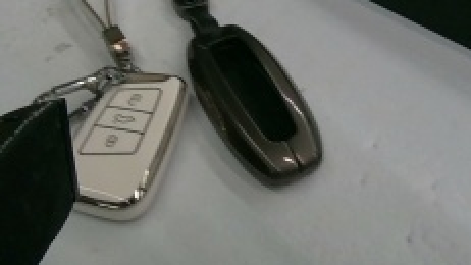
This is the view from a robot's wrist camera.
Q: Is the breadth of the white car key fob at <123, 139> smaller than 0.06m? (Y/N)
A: Y.
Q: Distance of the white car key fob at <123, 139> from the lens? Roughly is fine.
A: 18cm.
